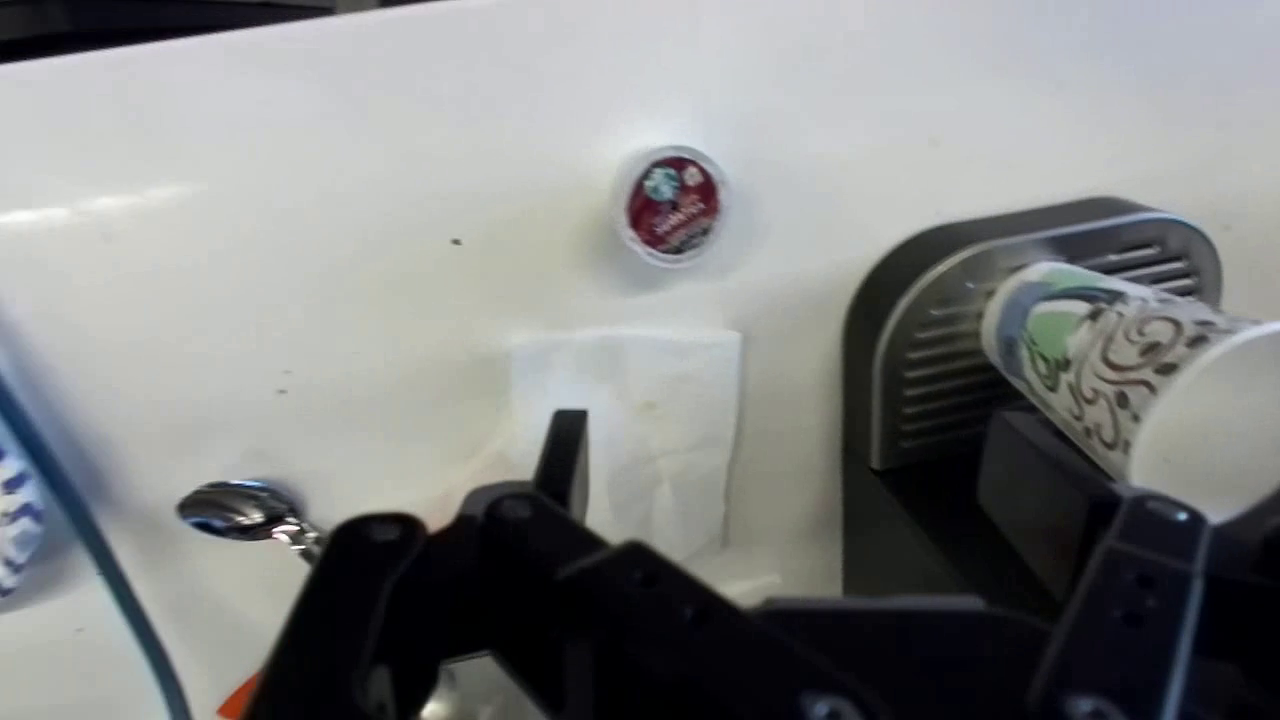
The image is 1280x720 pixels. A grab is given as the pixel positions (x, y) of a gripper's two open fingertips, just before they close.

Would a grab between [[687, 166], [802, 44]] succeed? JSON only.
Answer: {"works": false, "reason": "finger_hits_object"}

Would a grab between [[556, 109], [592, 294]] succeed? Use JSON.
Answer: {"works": false, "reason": "slips"}

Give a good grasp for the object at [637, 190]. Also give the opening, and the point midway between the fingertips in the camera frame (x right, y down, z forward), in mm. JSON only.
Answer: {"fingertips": [[603, 247], [713, 132]], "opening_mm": 71, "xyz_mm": [6, -78, 331]}

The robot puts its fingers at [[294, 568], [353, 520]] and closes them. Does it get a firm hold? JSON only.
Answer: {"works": false, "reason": "slips"}

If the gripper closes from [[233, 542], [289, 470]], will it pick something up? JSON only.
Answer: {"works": true}

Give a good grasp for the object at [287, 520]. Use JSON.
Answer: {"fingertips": [[205, 547], [292, 453]]}

